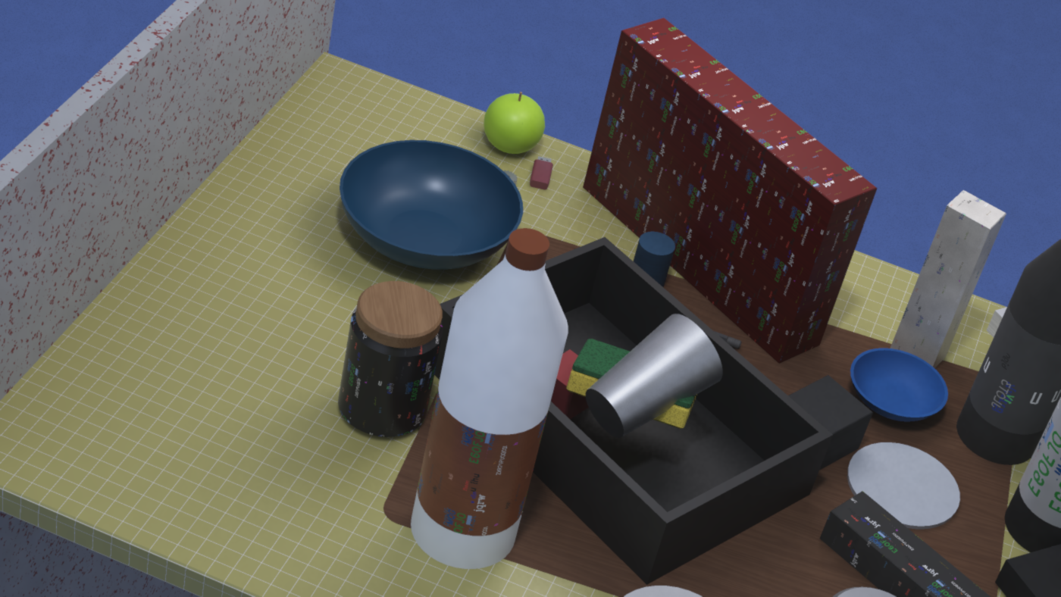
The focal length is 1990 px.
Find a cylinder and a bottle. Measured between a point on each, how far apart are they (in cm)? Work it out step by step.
Cylinder: at (655, 254), depth ≈ 190.2 cm
Bottle: at (490, 409), depth ≈ 150.6 cm
Offset in the image plane ≈ 19.5 cm
Depth offset = 190.2 - 150.6 = 39.6 cm
Straight-line distance = √(offset in the image plane² + depth offset²) = √(19.5² + 39.6²) = 44.1 cm
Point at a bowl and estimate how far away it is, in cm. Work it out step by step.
Position in the image: (430, 203)
Opposite edges: (342, 204), (522, 204)
Span in pixels = 522 - 342 = 180 px
True span ≈ 17.3 cm
Depth = focal length · true span / span in pixels = 1990 · 17.3 / 180 = 191.3 cm
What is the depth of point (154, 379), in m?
1.723
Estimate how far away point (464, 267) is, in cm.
191.2
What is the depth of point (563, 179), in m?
2.048
